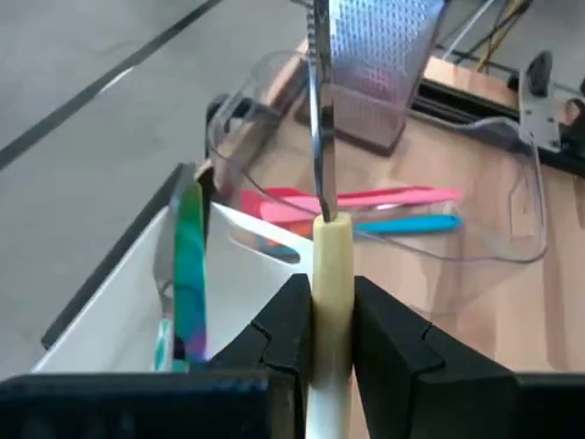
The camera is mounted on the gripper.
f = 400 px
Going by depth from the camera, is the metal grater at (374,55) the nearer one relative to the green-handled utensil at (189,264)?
no
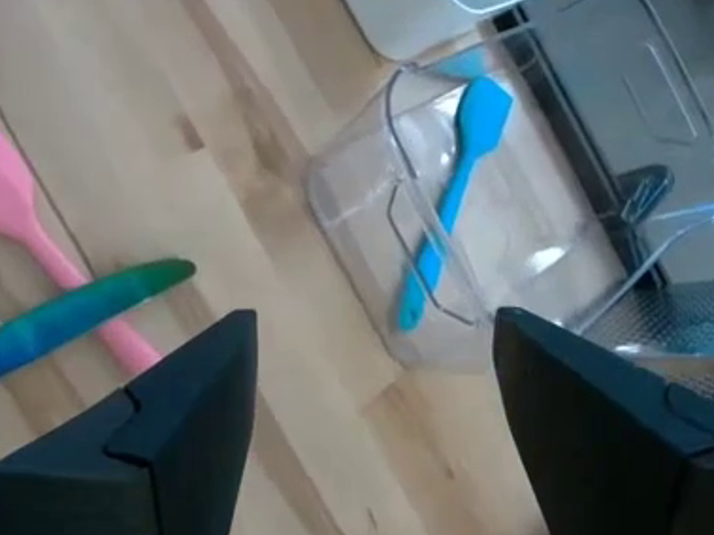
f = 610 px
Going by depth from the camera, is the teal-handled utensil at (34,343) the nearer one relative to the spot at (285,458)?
yes
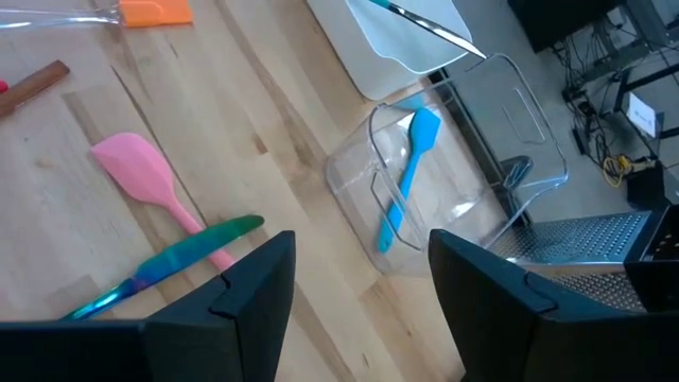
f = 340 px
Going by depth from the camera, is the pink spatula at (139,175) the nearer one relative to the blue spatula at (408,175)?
yes
